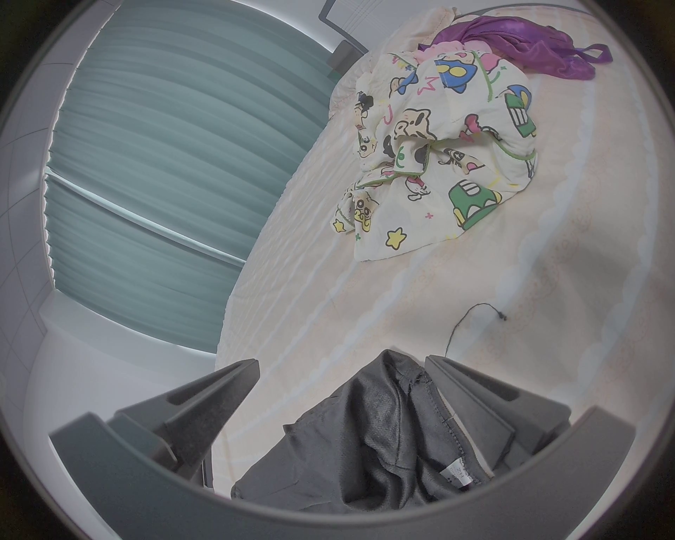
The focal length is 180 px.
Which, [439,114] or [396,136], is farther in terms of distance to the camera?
[396,136]

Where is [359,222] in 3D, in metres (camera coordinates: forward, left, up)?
(0.204, -0.026, 0.054)

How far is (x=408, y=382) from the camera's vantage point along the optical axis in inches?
4.78

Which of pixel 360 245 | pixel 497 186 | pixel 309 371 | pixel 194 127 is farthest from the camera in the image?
pixel 194 127

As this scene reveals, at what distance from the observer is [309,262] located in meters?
0.347

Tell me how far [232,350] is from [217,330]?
1.589 m

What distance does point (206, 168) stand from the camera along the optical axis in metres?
1.023

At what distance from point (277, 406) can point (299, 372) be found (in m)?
0.093

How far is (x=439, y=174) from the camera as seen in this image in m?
0.138

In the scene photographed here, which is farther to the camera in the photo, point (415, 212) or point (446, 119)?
point (415, 212)

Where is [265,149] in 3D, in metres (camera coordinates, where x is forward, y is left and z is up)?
(1.099, 0.507, 0.854)

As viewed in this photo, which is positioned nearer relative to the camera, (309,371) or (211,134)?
(309,371)

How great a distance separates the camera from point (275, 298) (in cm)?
43.4

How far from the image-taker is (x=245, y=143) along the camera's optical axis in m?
1.029

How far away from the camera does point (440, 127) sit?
11.4 cm

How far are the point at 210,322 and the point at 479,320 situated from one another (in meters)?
2.325

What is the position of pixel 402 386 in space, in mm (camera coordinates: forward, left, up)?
(124, -51, -91)

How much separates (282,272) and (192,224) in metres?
1.295

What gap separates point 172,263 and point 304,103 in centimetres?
168.8

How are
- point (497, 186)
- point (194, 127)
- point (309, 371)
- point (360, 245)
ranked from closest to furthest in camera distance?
1. point (497, 186)
2. point (360, 245)
3. point (309, 371)
4. point (194, 127)

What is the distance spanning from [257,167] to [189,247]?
2.879 feet

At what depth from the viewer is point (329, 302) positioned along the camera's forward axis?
25.3 cm

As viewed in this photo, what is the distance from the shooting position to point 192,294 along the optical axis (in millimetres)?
1505
